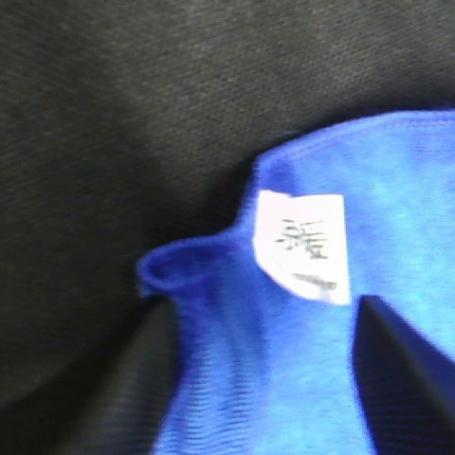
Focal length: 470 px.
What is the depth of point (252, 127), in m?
0.119
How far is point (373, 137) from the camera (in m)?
0.130
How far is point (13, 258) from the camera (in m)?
0.099
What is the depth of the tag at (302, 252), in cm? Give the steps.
True size ≈ 2.7 cm
Edges: (299, 296), (306, 195)
Size in pixels = √((306 - 299)² + (296 - 195)²) = 101 px
Distance from the camera = focal length × true size / size in pixels = 470 × 2.7 / 101 = 12.6 cm
